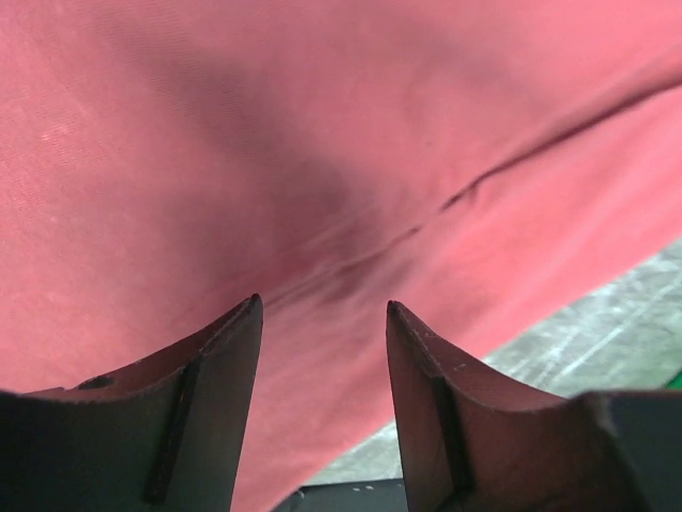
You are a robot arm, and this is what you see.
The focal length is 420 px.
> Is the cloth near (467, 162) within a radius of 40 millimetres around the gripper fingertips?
nope
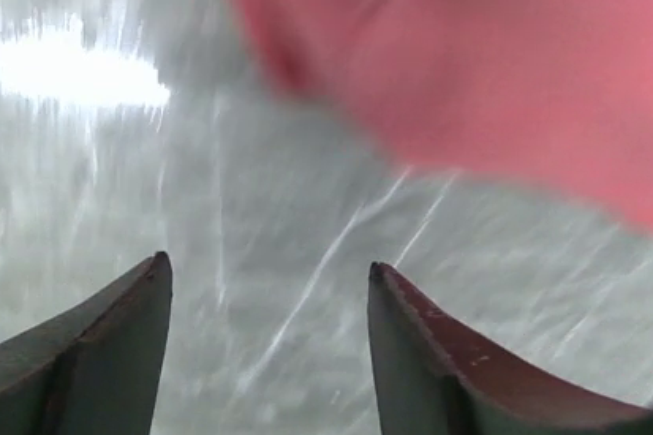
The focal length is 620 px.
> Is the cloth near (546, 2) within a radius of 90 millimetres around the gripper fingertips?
nope
